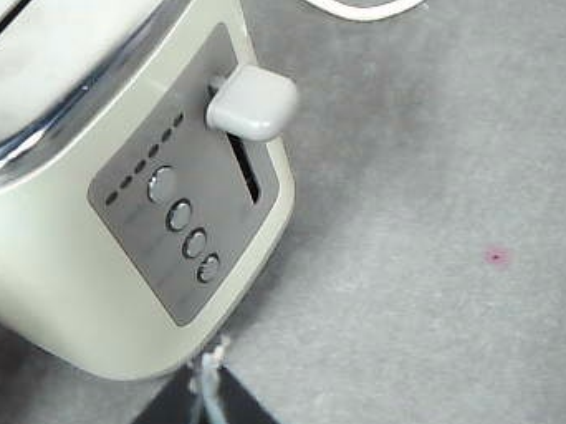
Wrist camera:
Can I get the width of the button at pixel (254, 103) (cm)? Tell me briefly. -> Edge to edge, the button at pixel (254, 103) spans 2.9 centimetres.
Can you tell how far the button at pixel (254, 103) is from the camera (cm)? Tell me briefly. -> Along the camera's viewing axis, the button at pixel (254, 103) is 26.2 centimetres out.
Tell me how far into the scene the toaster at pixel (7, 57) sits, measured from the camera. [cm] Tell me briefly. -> The distance from the camera to the toaster at pixel (7, 57) is 24.0 centimetres.
